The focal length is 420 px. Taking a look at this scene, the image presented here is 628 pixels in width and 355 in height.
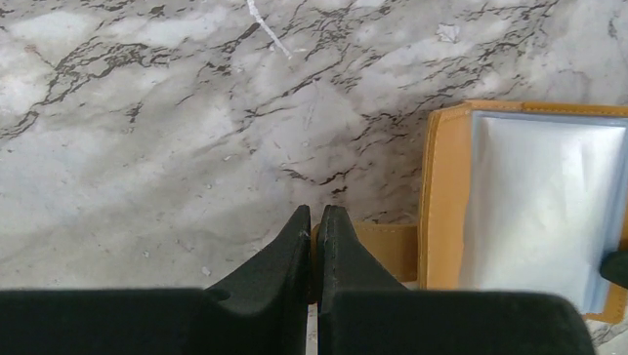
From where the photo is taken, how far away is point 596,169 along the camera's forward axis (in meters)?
0.18

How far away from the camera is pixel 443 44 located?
179 millimetres

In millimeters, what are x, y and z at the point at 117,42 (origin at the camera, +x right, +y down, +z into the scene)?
(-66, -46, 145)

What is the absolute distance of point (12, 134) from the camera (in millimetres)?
143

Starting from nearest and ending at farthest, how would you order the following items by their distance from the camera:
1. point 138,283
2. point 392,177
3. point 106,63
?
1. point 106,63
2. point 138,283
3. point 392,177

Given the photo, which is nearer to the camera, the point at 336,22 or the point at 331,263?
the point at 331,263

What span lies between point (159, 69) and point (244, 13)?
0.120ft

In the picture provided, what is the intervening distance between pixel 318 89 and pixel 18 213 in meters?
0.12

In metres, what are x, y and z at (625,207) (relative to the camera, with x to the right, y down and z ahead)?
(0.139, 0.013, 0.180)

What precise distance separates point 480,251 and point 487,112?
2.48 inches

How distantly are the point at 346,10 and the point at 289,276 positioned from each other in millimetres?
117

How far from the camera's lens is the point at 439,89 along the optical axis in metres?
0.18

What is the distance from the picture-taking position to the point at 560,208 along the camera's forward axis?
181 mm

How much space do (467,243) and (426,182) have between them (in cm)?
4.0

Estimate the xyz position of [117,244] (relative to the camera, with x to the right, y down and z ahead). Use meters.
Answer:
(-0.072, 0.025, 0.162)

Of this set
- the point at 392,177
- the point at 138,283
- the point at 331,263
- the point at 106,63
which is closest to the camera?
the point at 331,263

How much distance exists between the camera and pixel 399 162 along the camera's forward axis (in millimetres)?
187

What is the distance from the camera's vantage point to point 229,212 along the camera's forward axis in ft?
0.56

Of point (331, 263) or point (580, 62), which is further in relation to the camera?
point (580, 62)

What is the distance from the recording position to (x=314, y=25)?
16.2cm

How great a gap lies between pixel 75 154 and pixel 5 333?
13.2 cm

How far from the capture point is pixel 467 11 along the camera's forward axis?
17.9cm

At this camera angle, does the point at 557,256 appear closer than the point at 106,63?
No
